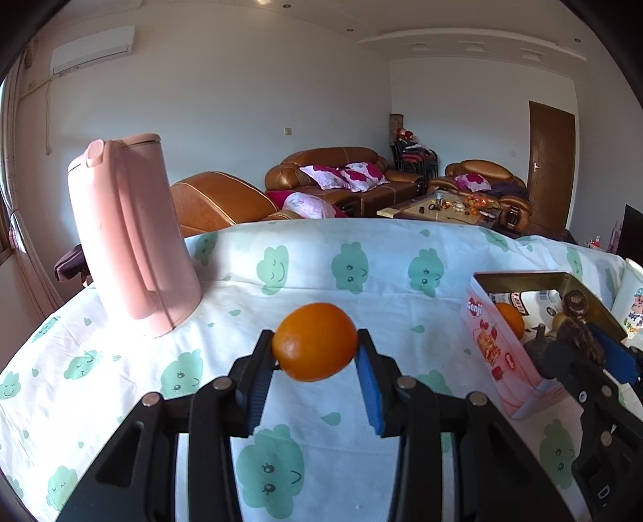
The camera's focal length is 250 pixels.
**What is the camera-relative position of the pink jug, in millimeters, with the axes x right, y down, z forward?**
(-173, -105, 166)

